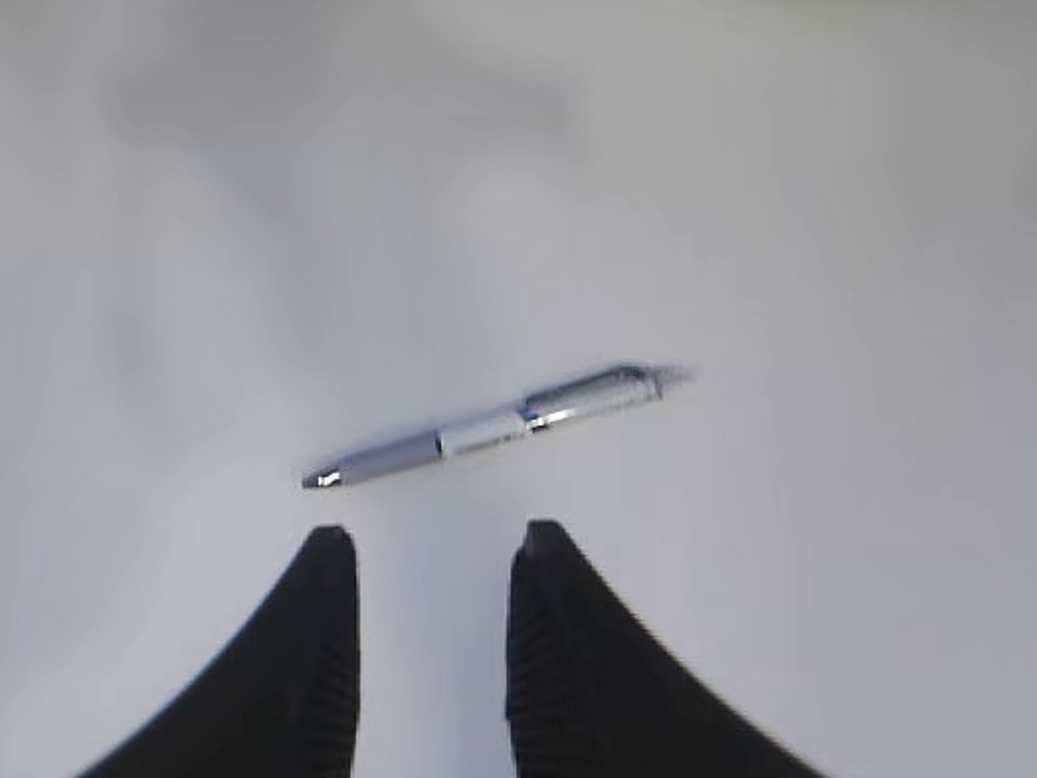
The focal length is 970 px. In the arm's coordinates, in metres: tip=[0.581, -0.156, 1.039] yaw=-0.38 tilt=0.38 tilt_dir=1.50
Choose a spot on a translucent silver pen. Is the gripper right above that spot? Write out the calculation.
Translucent silver pen: pixel (622, 387)
Going straight down, the gripper lands at: (491, 370)
Gap right in the picture ≈ 0.048 m
Gap up in the picture ≈ -0.005 m
Picture right, in the arm's axes = (cos(yaw), sin(yaw)) = (cos(-0.38), sin(-0.38)) = (0.929, -0.371)
Picture up, in the arm's axes = (-sin(yaw), cos(yaw)) = (0.371, 0.929)
Move = gap right × picture right + gap up × picture up = 0.048 × (0.929, -0.371) + (-0.005) × (0.371, 0.929) = (0.043, -0.022) m
Target = tip + move = (0.581, -0.156) + (0.043, -0.022) = (0.624, -0.178) m
Length of the move = √(0.043² + (-0.022)²) = 0.048 m
Lined up (within 0.02 m)? 0.048 ≥ 0.02, so no
